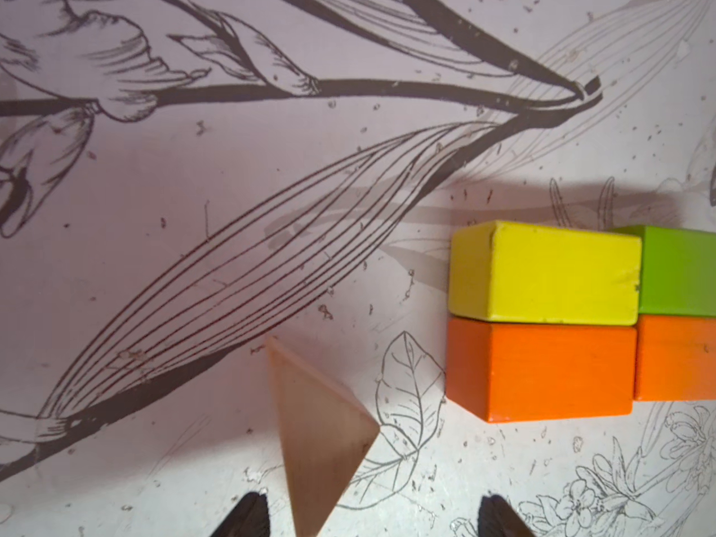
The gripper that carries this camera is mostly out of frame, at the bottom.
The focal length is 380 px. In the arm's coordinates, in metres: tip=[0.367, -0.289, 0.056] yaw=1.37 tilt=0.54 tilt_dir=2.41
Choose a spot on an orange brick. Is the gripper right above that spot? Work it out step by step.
Orange brick: pixel (524, 372)
Where the gripper would land: (360, 483)
Gap right in the image: about 0.053 m
Gap up in the image: about 0.029 m
Image right, in the arm's axes = (cos(yaw), sin(yaw)) = (cos(1.37), sin(1.37)) = (0.199, 0.980)
Image up, in the arm's axes = (-sin(yaw), cos(yaw)) = (-0.980, 0.199)
Move = gap right * image right + gap up * image up = 0.053 * (0.199, 0.980) + 0.029 * (-0.980, 0.199) = (-0.018, 0.058) m
Goal = tip + move = (0.367, -0.289) + (-0.018, 0.058) = (0.349, -0.231) m
Length of the move = sqrt((-0.018)^2 + 0.058^2) = 0.061 m
Lined up (within 0.02 m)? 0.061 >= 0.02, so no
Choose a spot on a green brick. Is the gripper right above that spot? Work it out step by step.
Green brick: pixel (700, 269)
Where the gripper would land: (360, 483)
Gap right in the image: about 0.129 m
Gap up in the image: about 0.062 m
Image right, in the arm's axes = (cos(yaw), sin(yaw)) = (cos(1.37), sin(1.37)) = (0.199, 0.980)
Image up, in the arm's axes = (-sin(yaw), cos(yaw)) = (-0.980, 0.199)
Move = gap right * image right + gap up * image up = 0.129 * (0.199, 0.980) + 0.062 * (-0.980, 0.199) = (-0.035, 0.139) m
Goal = tip + move = (0.367, -0.289) + (-0.035, 0.139) = (0.332, -0.150) m
Length of the move = sqrt((-0.035)^2 + 0.139^2) = 0.143 m
Lined up (within 0.02 m)? 0.143 >= 0.02, so no
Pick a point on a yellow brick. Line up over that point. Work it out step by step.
Yellow brick: pixel (527, 274)
Where the gripper would land: (360, 483)
Gap right in the image: about 0.054 m
Gap up in the image: about 0.059 m
Image right, in the arm's axes = (cos(yaw), sin(yaw)) = (cos(1.37), sin(1.37)) = (0.199, 0.980)
Image up, in the arm's axes = (-sin(yaw), cos(yaw)) = (-0.980, 0.199)
Move = gap right * image right + gap up * image up = 0.054 * (0.199, 0.980) + 0.059 * (-0.980, 0.199) = (-0.047, 0.065) m
Goal = tip + move = (0.367, -0.289) + (-0.047, 0.065) = (0.320, -0.224) m
Length of the move = sqrt((-0.047)^2 + 0.065^2) = 0.080 m
Lined up before moving (within 0.02 m)? 0.080 >= 0.02, so no
